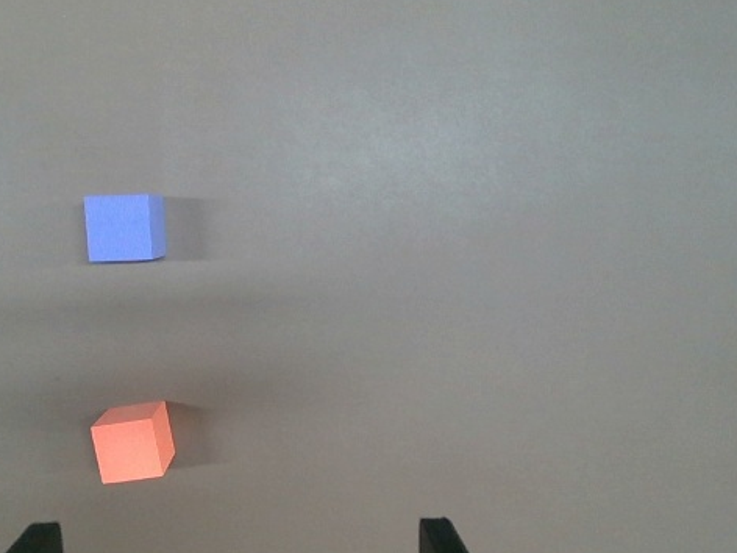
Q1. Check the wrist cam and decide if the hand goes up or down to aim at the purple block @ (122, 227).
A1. up

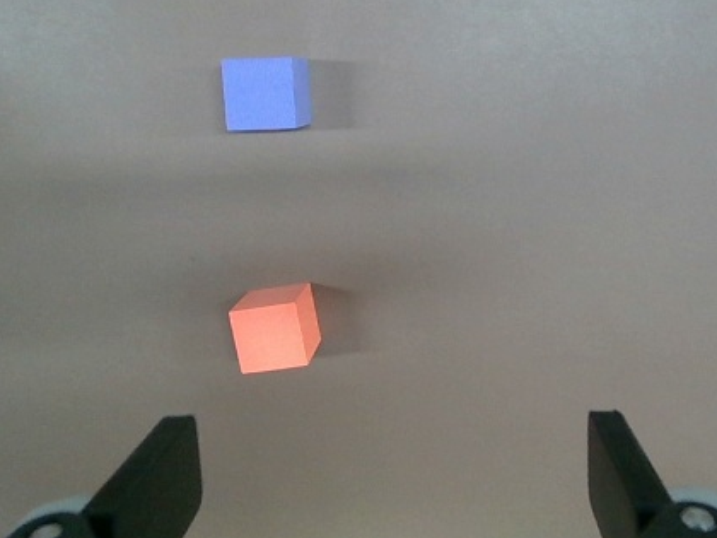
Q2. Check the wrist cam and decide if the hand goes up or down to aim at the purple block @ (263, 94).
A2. up

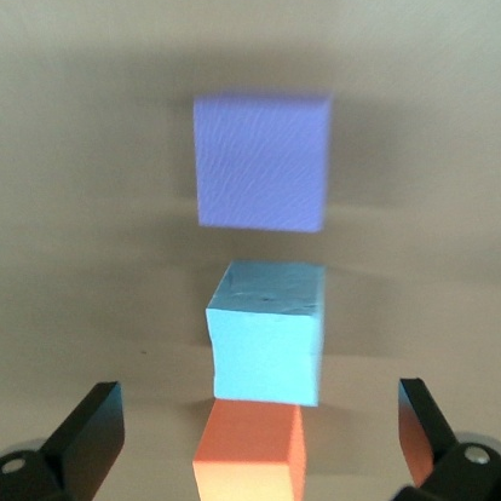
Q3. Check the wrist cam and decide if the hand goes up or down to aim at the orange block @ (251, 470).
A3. down

